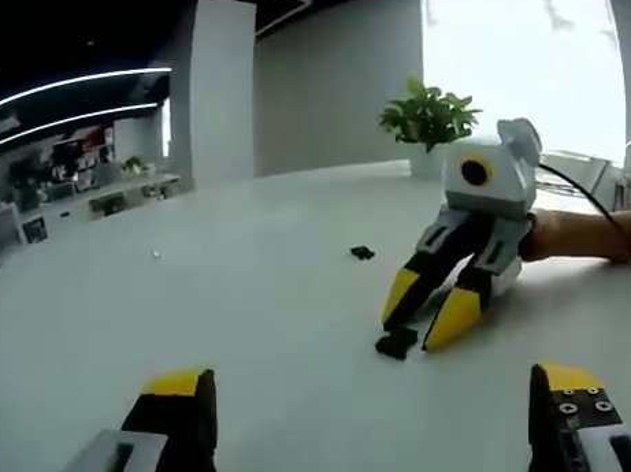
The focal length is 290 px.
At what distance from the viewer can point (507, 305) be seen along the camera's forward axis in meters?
0.213

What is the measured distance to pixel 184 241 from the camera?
45.9 centimetres

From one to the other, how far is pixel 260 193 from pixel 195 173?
2.081 meters

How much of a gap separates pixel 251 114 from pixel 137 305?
115.44 inches

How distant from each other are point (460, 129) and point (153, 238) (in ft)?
3.054

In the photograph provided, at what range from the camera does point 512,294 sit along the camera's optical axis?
0.227 metres

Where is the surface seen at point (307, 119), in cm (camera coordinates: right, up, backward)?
(-12.4, 130.3, -310.0)

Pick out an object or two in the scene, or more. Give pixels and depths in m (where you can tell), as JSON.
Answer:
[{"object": "potted plant", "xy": [431, 119], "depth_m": 0.855}, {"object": "black cable", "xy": [598, 201]}]

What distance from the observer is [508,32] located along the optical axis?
1.486 m

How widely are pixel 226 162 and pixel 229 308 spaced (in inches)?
109.71

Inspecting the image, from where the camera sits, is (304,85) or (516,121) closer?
(516,121)

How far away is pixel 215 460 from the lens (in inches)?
4.39

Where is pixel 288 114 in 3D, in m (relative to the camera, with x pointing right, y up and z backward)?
(-0.367, 1.453, -3.282)

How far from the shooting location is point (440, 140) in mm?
859

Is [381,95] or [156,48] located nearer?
[381,95]

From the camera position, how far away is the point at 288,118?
3.292 meters

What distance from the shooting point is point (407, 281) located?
22.1 centimetres

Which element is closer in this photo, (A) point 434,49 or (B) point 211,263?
(B) point 211,263
